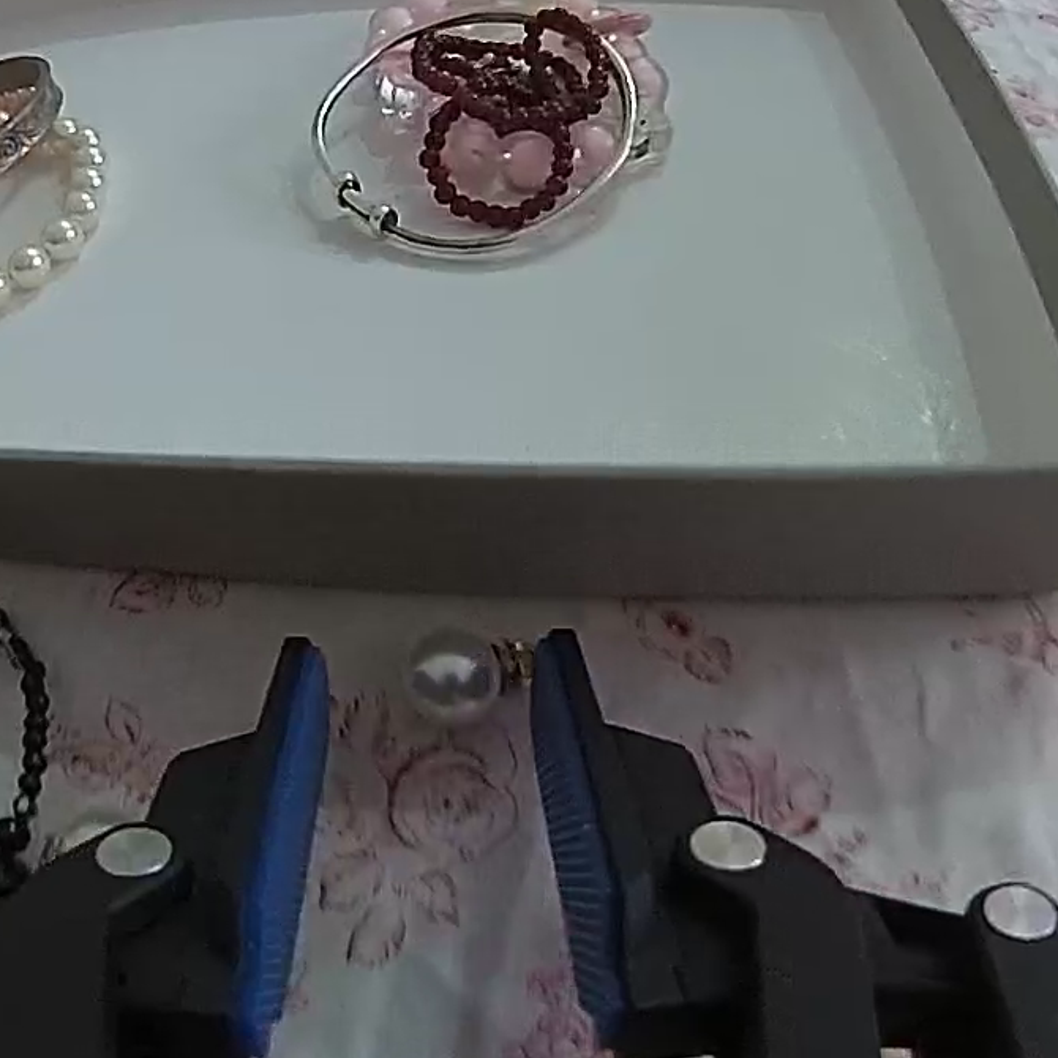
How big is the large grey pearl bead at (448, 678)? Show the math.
True size ≈ 1.3 cm
Edges: (406, 678), (502, 678)
Size in pixels = 502 − 406 = 96 px
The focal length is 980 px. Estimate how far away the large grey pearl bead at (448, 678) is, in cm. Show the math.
Distance = focal length × true size ÷ size in pixels = 980 × 1.3 ÷ 96 = 13.3 cm
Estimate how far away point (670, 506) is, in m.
0.115
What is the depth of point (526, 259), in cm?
18.6
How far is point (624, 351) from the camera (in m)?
0.169
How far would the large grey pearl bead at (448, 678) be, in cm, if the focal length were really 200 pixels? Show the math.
Distance = focal length × true size ÷ size in pixels = 200 × 1.3 ÷ 96 = 2.7 cm
